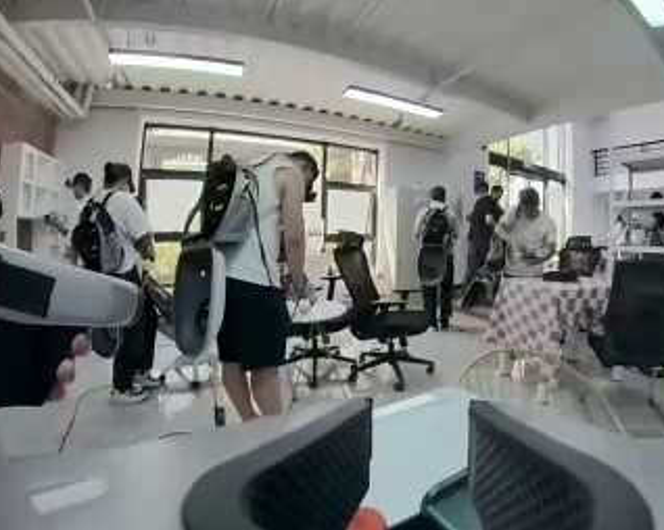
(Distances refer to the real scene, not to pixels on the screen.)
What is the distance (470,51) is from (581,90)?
1576 mm

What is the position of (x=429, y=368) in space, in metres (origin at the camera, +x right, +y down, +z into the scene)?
(0.727, 0.820, 2.336)

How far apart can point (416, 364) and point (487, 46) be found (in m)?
2.990

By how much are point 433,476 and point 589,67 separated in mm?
3764

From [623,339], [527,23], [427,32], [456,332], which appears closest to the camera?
[623,339]

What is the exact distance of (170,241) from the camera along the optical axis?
4.478 m

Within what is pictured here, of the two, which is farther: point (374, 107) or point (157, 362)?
point (374, 107)

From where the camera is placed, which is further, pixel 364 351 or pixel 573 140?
pixel 573 140

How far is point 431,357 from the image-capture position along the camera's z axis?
2640 mm

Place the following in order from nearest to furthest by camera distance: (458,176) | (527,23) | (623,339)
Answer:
(623,339) < (527,23) < (458,176)

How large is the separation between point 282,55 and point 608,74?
344.4 centimetres

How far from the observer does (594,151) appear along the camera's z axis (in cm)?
422.1

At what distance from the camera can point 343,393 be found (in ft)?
7.155

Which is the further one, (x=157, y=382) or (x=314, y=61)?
(x=314, y=61)

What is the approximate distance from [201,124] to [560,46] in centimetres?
443.3

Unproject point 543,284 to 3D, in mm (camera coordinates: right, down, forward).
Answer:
(1335, 140, 1718)

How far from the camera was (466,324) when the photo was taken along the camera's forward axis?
346.8 centimetres

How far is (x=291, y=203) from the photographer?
141.7cm

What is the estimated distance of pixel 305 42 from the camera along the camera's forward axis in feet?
8.267

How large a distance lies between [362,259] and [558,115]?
10.487 ft

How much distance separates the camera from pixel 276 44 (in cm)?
248.7

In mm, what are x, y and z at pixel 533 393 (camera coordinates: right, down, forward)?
(1327, 917, 1794)

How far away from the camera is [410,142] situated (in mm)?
4828
